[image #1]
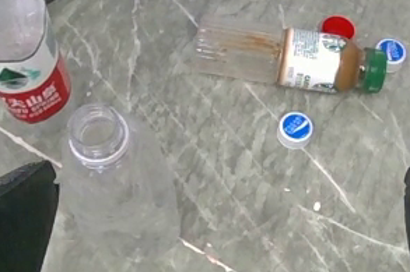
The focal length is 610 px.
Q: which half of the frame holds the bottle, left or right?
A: Right
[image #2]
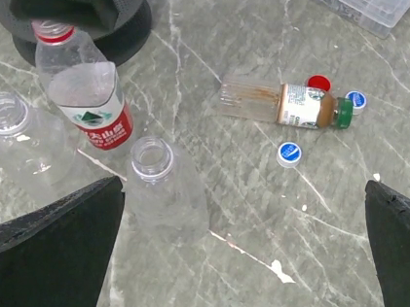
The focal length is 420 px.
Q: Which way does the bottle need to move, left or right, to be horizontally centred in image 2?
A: Left
